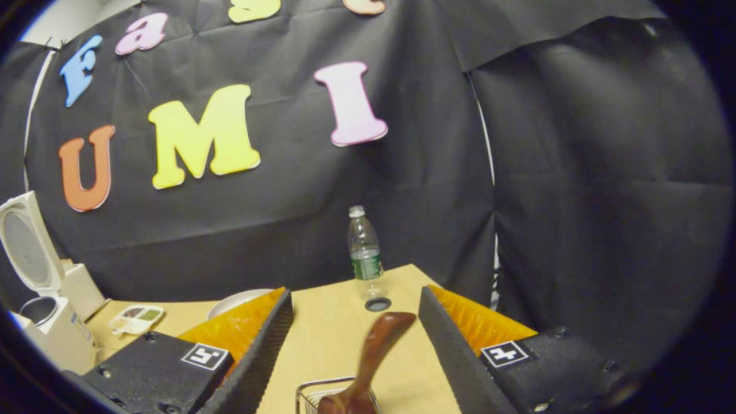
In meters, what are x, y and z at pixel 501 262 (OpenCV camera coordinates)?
(0.507, 0.241, 0.855)

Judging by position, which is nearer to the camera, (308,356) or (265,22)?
(308,356)

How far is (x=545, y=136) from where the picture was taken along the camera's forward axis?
22.11 inches

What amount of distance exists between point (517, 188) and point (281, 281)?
788mm

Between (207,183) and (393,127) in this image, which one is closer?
(207,183)

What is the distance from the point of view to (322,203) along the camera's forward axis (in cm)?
70.6

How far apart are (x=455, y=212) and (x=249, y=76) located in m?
0.819

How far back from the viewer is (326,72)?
2.186 ft

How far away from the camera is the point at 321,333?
409mm

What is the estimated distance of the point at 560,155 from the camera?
0.535 metres

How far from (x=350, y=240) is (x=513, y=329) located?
0.428 m

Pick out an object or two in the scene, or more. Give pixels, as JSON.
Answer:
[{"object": "chopstick holder", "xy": [310, 399]}]

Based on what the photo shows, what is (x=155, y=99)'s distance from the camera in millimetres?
532

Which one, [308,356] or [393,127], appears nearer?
[308,356]

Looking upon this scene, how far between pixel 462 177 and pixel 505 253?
1.177 ft

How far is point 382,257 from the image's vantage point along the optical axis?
76.7cm

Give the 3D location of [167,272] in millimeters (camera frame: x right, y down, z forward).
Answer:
(-616, 247, 593)

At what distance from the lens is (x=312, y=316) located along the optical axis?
470 mm
